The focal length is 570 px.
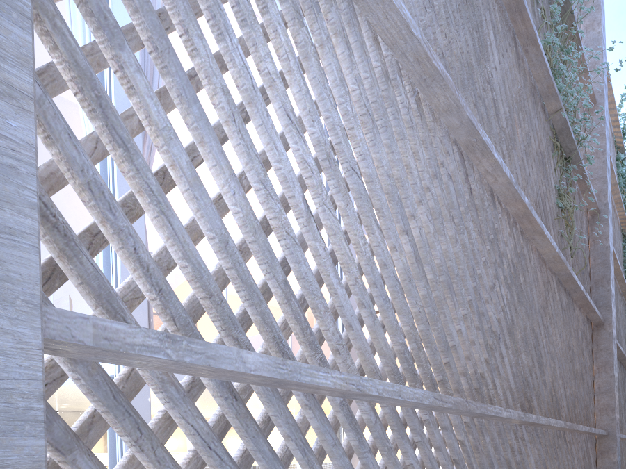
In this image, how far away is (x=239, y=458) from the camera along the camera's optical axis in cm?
86

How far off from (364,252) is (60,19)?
0.69 meters

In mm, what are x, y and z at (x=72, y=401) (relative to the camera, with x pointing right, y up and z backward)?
(-1620, -1055, -3732)

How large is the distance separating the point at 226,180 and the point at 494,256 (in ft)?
4.70

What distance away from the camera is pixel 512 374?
2.19 metres

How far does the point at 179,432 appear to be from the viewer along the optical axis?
16.5 ft

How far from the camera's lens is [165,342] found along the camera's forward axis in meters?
0.61

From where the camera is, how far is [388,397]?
1030 mm

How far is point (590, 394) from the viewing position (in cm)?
389

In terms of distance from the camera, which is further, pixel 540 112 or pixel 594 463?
pixel 594 463

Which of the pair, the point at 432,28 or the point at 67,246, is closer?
the point at 67,246

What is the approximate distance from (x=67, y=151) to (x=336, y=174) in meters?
0.61

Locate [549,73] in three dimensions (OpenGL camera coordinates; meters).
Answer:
(1.05, 0.66, -3.00)

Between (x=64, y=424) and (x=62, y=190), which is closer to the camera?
(x=64, y=424)

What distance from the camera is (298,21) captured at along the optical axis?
1.21m

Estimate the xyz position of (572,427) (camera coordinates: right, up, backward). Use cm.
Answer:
(125, -87, -262)

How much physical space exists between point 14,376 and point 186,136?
560 centimetres

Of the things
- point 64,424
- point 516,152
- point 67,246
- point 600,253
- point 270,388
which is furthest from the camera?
point 600,253

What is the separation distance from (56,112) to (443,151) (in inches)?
50.2

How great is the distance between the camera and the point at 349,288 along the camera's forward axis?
1.29 meters

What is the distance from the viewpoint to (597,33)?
16.0 feet

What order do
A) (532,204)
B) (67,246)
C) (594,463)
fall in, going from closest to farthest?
(67,246) → (532,204) → (594,463)

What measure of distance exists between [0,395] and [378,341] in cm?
93
